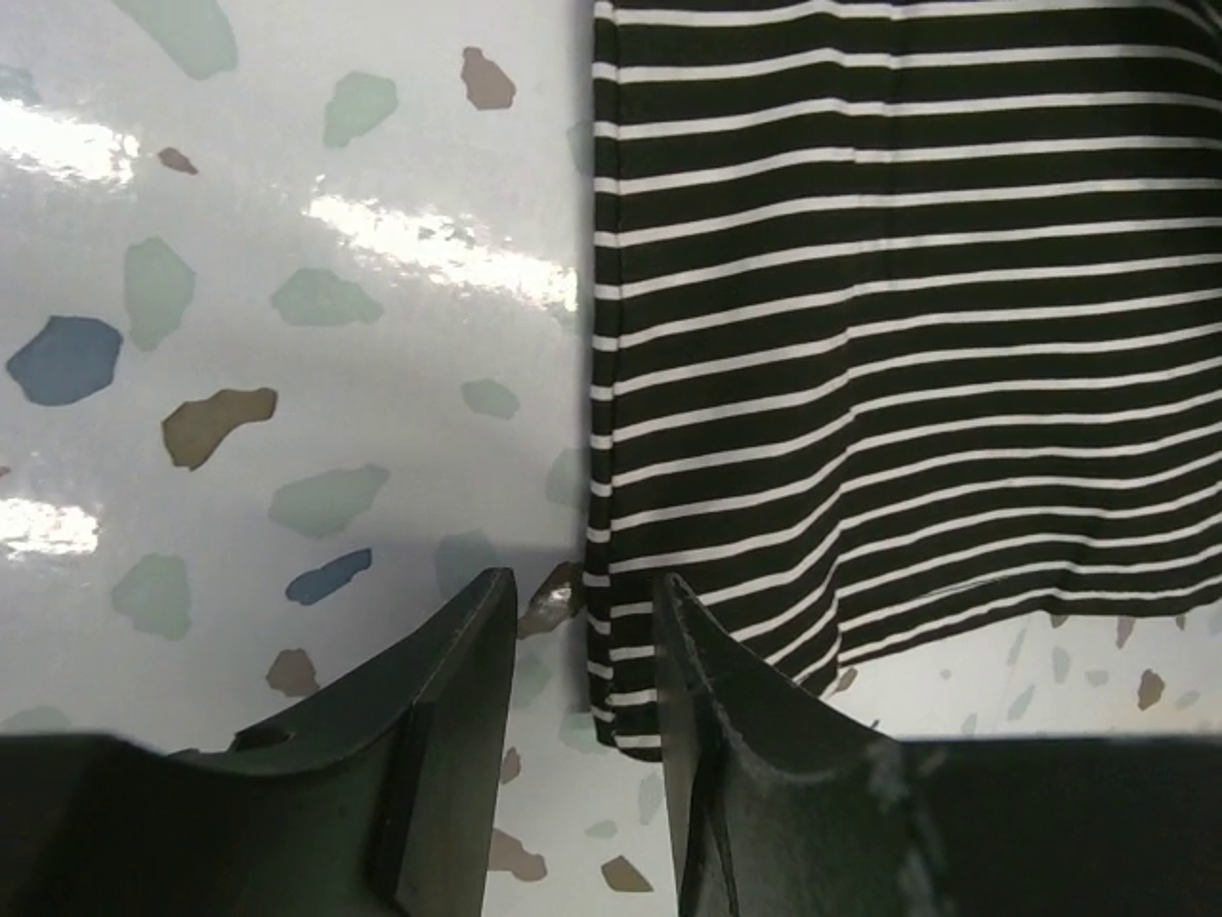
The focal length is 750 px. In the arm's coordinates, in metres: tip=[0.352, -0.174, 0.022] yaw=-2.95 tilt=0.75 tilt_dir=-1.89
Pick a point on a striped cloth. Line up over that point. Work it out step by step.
Striped cloth: pixel (905, 396)
Spot straight below the gripper: (561, 570)
Offset right in the picture ~ 0.087 m
Offset up in the picture ~ 0.034 m
Picture right, in the arm's axes = (cos(yaw), sin(yaw)) = (cos(-2.95), sin(-2.95)) = (-0.982, -0.190)
Picture up, in the arm's axes = (-sin(yaw), cos(yaw)) = (0.190, -0.982)
Move = offset right * picture right + offset up * picture up = 0.087 * (-0.982, -0.190) + 0.034 * (0.190, -0.982) = (-0.079, -0.050) m
Target = tip + move = (0.352, -0.174) + (-0.079, -0.050) = (0.273, -0.224) m
Length of the move = sqrt((-0.079)**2 + (-0.050)**2) = 0.093 m
Lined up to begin with (within 0.02 m)? 0.093 >= 0.02, so no
